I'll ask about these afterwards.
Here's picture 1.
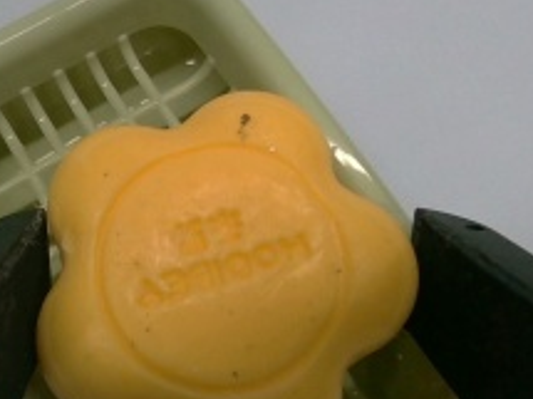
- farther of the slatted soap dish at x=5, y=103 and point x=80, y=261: slatted soap dish at x=5, y=103
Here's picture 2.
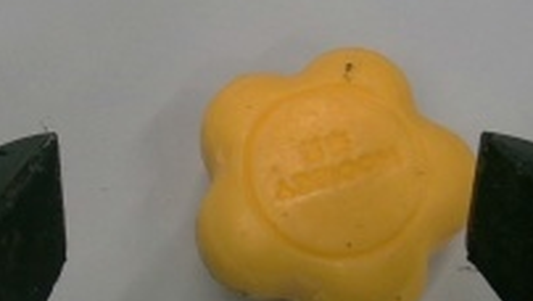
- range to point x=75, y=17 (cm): 18
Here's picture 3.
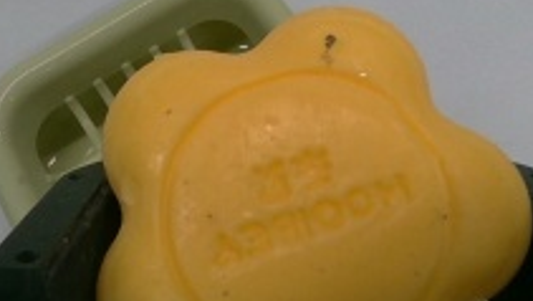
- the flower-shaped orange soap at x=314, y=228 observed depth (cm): 7
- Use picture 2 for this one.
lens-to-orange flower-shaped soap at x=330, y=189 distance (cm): 12
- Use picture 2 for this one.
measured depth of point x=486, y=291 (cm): 15
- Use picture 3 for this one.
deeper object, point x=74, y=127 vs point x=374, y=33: point x=74, y=127
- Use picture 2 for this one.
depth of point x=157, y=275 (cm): 15
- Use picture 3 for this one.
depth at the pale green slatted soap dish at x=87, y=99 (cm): 15
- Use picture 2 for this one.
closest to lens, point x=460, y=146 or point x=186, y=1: point x=460, y=146
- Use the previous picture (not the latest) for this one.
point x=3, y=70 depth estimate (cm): 17
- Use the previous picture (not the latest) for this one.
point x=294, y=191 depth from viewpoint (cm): 12
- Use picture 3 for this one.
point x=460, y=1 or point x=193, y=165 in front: point x=193, y=165
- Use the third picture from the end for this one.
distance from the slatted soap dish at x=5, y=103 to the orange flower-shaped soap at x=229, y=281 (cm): 8
